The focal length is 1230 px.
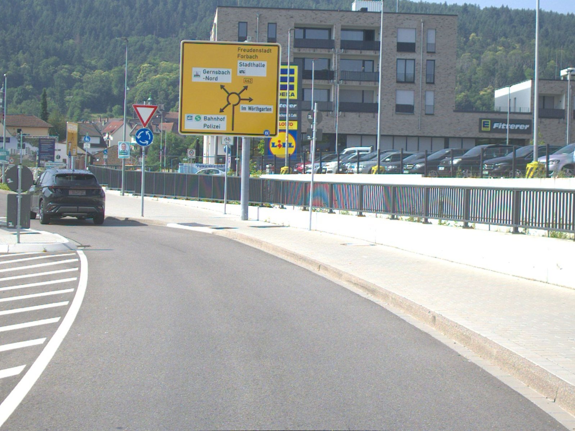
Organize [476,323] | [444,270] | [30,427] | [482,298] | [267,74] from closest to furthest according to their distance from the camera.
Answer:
[30,427]
[476,323]
[482,298]
[444,270]
[267,74]

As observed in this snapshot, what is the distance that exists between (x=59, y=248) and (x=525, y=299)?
43.7 ft

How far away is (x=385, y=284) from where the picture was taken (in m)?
17.5

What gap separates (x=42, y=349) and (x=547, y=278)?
9541 millimetres

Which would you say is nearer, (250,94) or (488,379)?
(488,379)

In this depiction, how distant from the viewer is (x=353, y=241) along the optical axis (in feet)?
90.3

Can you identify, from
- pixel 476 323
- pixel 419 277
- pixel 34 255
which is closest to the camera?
pixel 476 323

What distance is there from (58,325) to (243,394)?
4730 millimetres

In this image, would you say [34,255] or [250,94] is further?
[250,94]

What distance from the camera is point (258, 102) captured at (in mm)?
38343

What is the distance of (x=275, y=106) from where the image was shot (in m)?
38.4

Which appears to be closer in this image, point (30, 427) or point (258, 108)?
point (30, 427)

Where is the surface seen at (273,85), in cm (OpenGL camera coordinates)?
(-43, 403, -3838)

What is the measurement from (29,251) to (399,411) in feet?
58.1

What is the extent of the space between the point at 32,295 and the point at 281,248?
1030 centimetres

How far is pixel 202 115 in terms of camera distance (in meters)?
38.4

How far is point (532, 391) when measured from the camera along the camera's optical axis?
9.52 metres

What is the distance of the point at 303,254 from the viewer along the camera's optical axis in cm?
2425

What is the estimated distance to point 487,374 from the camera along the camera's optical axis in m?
10.2

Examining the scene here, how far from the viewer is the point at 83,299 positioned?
1633cm

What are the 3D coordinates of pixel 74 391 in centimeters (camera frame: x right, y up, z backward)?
(-158, -130, -912)

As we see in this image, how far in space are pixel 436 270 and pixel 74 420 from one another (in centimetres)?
1287

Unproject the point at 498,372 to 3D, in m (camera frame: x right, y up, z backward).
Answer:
(1.79, -1.32, -10.45)
